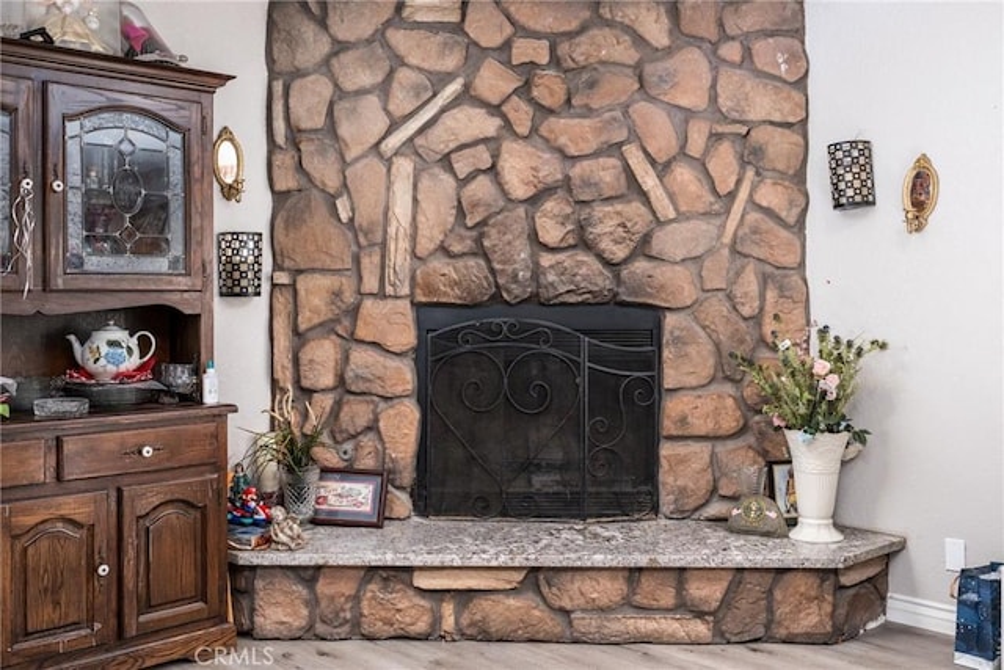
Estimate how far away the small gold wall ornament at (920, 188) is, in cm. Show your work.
Edges: (920, 154), (920, 232)
Physical size ≈ 27.0 cm
Apparent size = 232 − 154 = 78 px
Focal length ≈ 990 px
Distance = focal length × physical size / apparent size = 990 × 27.0 / 78 = 342.7 cm
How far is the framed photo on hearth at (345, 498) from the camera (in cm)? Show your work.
Edges: (315, 498), (386, 498)
Physical size ≈ 25.7 cm
Apparent size = 386 − 315 = 71 px
Distance = focal length × physical size / apparent size = 990 × 25.7 / 71 = 358.4 cm
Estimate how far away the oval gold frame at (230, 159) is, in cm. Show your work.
Edges: (225, 125), (230, 201)
Physical size ≈ 27.0 cm
Apparent size = √((230 − 225)² + (201 − 125)²) = 76 px
Distance = focal length × physical size / apparent size = 990 × 27.0 / 76 = 351.7 cm
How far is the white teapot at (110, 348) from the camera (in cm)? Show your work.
Edges: (65, 338), (155, 338)
Physical size ≈ 27.9 cm
Apparent size = 155 − 65 = 90 px
Distance = focal length × physical size / apparent size = 990 × 27.9 / 90 = 306.9 cm
